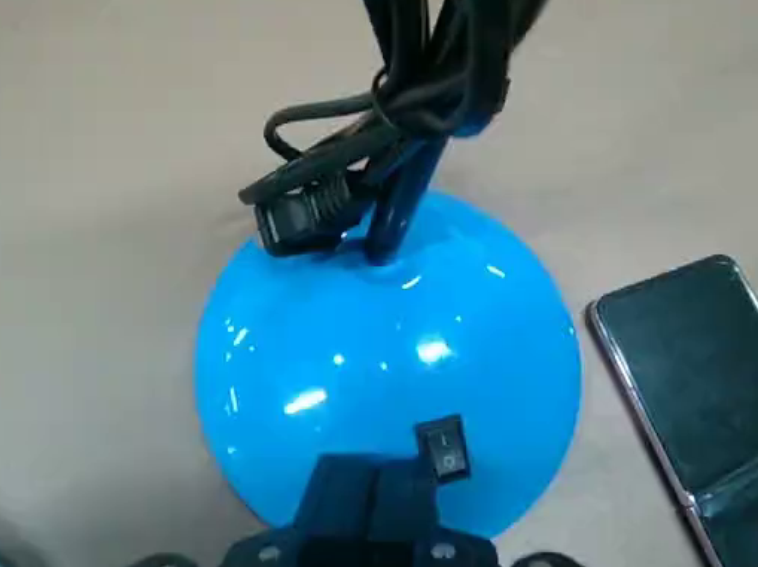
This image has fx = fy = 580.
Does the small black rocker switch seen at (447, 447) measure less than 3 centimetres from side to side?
yes
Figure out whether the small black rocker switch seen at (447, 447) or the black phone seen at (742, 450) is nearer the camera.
the small black rocker switch
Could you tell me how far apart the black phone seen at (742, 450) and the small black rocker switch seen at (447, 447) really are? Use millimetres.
approx. 125 millimetres
